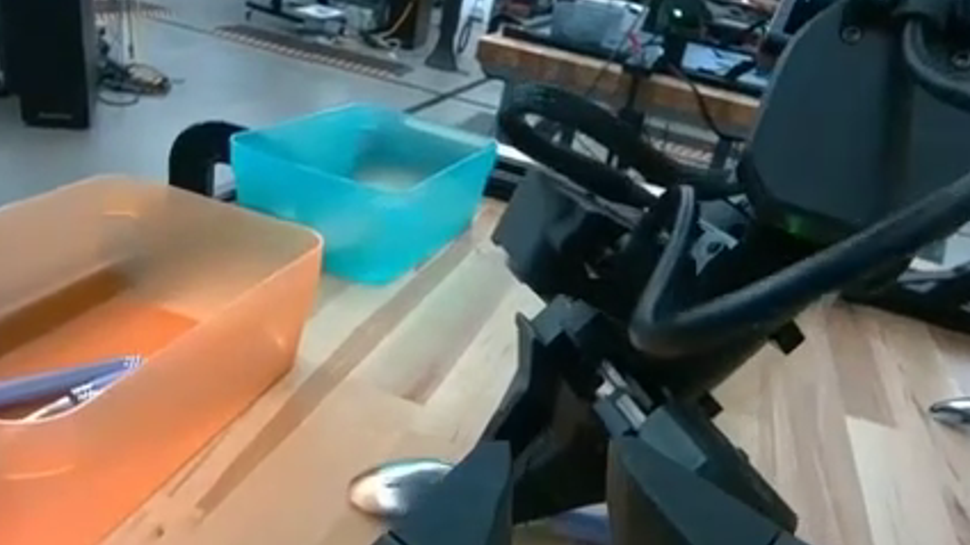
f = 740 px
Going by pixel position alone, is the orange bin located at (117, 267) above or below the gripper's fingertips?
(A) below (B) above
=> (B) above
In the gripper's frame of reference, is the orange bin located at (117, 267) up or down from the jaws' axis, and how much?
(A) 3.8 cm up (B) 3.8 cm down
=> (B) 3.8 cm down
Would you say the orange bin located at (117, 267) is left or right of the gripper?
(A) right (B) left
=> (B) left
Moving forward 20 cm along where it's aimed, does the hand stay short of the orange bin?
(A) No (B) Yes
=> (B) Yes
